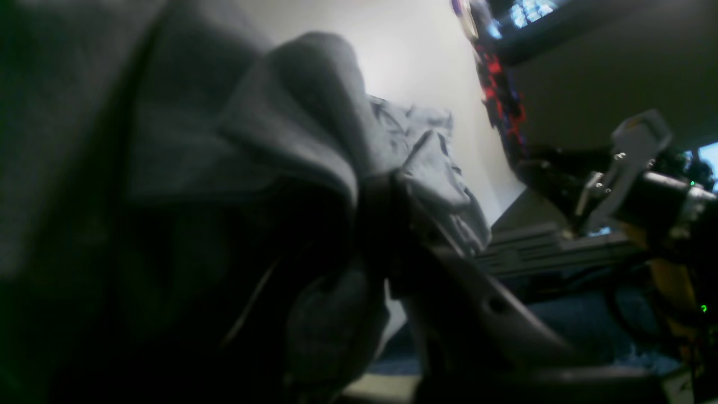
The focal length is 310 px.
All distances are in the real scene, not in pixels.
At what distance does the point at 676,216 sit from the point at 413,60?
0.361 metres

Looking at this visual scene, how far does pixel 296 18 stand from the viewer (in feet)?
0.841

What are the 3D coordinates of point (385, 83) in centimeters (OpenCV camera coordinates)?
(2.3, -14.0, 34.9)

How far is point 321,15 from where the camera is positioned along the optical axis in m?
0.290

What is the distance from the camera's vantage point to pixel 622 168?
313mm

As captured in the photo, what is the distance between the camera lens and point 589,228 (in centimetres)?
32.9

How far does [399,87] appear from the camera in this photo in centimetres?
37.6

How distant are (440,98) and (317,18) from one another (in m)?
0.271

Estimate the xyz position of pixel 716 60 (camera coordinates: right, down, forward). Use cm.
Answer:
(79.6, -32.9, 66.8)

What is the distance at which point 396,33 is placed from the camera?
1.398 feet

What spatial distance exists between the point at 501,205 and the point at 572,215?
259 millimetres

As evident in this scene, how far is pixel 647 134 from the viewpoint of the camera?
0.298 metres

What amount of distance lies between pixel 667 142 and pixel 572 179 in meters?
0.089

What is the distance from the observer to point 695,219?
0.294m

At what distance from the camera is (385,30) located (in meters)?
0.397

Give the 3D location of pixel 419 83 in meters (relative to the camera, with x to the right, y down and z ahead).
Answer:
(0.078, -0.174, 0.436)
